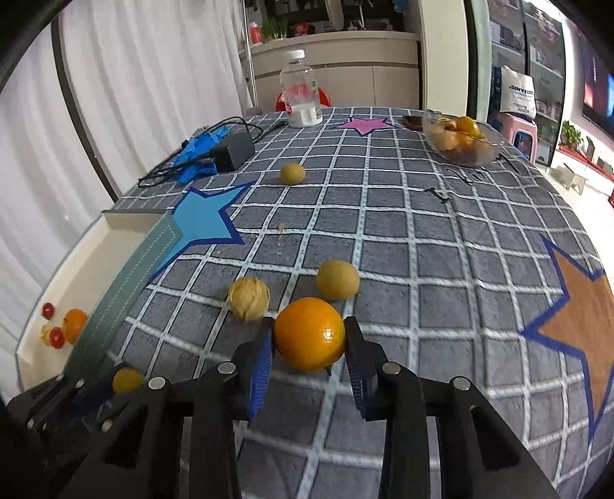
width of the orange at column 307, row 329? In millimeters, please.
I'd put it at 33 millimeters.
